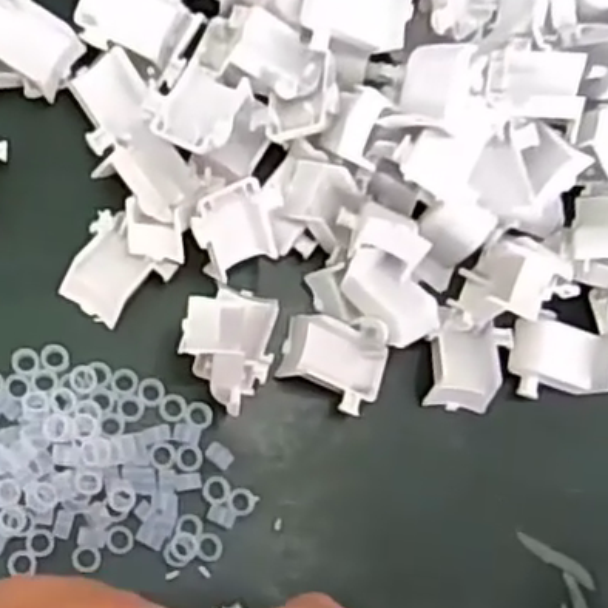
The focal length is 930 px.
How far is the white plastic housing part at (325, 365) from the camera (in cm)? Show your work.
Edge pixels: (283, 346), (384, 372)
Actual size ≈ 3.4 cm
Apparent size = √((384 - 283)² + (372 - 346)²) = 104 px
Distance from the camera = focal length · actual size / apparent size = 930 · 3.4 / 104 = 30.4 cm
